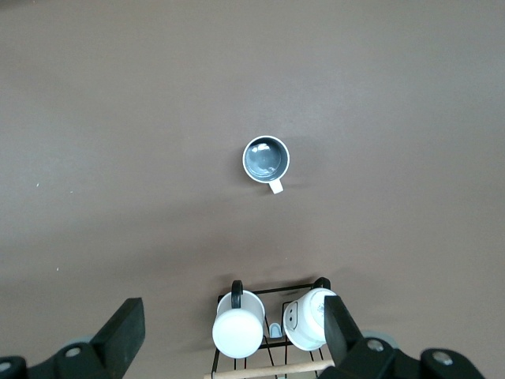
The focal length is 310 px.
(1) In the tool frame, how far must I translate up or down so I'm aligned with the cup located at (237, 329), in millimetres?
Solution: You'd move 212 mm down.
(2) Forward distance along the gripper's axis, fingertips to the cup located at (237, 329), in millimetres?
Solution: Approximately 323 mm.
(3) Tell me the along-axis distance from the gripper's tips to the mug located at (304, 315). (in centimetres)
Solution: 32.3 cm from the fingertips.
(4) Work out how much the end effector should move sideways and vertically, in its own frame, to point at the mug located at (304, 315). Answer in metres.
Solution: Go 0.097 m to the right and 0.186 m down.
